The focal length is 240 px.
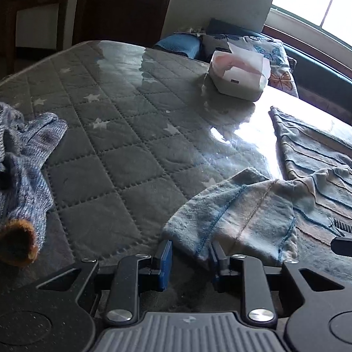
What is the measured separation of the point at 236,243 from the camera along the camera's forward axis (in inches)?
6.79

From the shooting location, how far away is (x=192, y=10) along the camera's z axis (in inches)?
63.12

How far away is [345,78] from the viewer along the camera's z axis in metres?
1.555

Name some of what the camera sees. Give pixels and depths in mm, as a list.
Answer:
- crumpled blue-grey knit [3,170]: 145 mm
- white tissue box [238,75]: 404 mm

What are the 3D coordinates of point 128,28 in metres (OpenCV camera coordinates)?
(-0.442, -1.339, 1.878)

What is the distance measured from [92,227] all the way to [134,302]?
0.118 m

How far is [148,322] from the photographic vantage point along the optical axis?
56 mm

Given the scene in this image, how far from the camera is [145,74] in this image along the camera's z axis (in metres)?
0.413

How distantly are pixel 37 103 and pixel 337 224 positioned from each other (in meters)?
0.410

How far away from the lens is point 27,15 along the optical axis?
1.707m

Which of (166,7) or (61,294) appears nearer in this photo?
(61,294)

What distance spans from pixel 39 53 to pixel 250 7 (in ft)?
6.704

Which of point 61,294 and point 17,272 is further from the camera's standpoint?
point 17,272

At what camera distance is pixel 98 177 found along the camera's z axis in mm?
212

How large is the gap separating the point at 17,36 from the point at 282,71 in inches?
101.75

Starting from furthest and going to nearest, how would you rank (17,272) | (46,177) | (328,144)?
1. (328,144)
2. (46,177)
3. (17,272)

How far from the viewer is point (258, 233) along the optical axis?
19.1 centimetres

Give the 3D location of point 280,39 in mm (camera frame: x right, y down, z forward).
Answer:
(898, -1233, 1768)
